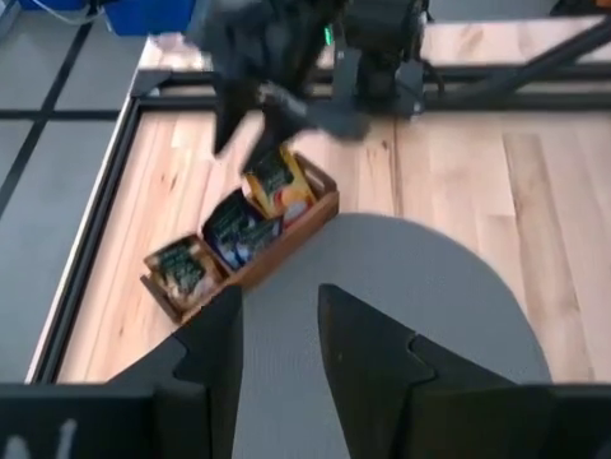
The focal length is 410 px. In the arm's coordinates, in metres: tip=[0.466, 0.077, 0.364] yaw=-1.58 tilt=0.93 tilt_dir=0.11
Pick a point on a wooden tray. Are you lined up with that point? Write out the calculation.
Wooden tray: pixel (306, 227)
Where the gripper would land if it went straight down: (314, 448)
Gap right in the picture ≈ 0.011 m
Gap up in the picture ≈ 0.230 m
Picture right, in the arm's axes = (cos(yaw), sin(yaw)) = (cos(-1.58), sin(-1.58)) = (-0.009, -1.000)
Picture up, in the arm's axes = (-sin(yaw), cos(yaw)) = (1.000, -0.009)
Move = gap right * picture right + gap up * picture up = 0.011 * (-0.009, -1.000) + 0.230 * (1.000, -0.009) = (0.230, -0.013) m
Goal = tip + move = (0.466, 0.077) + (0.230, -0.013) = (0.696, 0.064) m
Distance to move = sqrt(0.230^2 + (-0.013)^2) = 0.230 m
Lined up (within 0.02 m)? 0.230 >= 0.02, so no
